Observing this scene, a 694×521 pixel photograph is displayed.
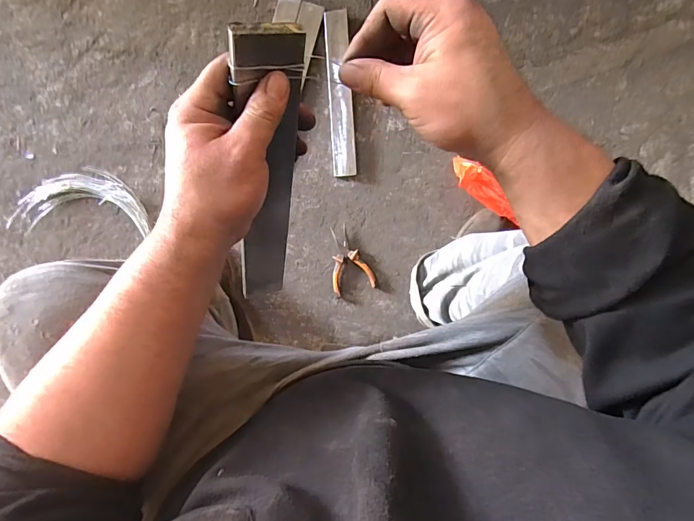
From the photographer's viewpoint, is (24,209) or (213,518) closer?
(213,518)

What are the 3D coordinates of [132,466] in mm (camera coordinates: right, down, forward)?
(-159, 152, 302)

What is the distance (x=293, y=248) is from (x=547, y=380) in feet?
1.966

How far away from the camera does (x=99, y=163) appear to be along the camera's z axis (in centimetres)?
89.5

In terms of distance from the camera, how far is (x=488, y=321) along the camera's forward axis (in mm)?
428

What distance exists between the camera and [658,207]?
25.9 cm

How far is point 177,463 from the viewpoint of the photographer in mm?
371

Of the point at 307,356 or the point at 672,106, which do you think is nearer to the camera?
the point at 307,356

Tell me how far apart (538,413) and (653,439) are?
62 millimetres

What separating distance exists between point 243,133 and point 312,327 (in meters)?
0.656

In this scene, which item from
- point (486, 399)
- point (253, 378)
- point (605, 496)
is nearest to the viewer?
point (605, 496)

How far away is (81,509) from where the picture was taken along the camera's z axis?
0.267 metres

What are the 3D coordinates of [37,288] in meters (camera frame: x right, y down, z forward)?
(-0.273, 0.025, 0.360)

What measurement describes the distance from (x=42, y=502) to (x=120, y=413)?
61mm

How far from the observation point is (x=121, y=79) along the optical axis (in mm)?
881

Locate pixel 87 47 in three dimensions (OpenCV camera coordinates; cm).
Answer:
(-56.3, -46.1, 88.6)

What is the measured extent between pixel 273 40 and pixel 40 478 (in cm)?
32.2

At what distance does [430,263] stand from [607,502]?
2.042 feet

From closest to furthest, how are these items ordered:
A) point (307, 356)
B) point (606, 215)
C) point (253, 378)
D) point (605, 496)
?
point (605, 496)
point (606, 215)
point (253, 378)
point (307, 356)

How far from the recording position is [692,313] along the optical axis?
0.264 m

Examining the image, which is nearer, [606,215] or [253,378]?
[606,215]

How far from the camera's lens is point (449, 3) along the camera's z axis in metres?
0.258

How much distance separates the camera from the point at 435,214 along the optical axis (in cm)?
87.7
